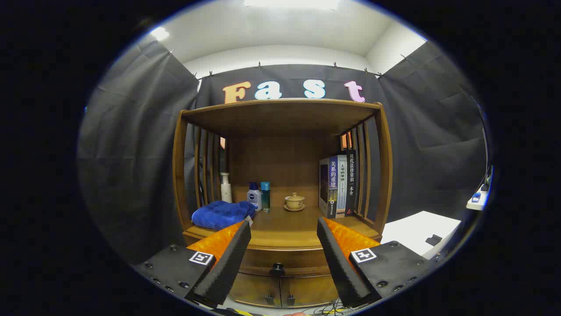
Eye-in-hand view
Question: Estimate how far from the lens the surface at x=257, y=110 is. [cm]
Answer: Around 35.8 cm

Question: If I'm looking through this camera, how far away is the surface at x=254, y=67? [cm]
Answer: Around 106.2 cm

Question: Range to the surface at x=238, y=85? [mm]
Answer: Around 1068 mm

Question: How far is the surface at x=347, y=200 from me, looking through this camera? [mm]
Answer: Around 459 mm

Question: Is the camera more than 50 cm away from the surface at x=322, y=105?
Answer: No

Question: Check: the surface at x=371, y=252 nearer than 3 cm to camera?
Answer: No

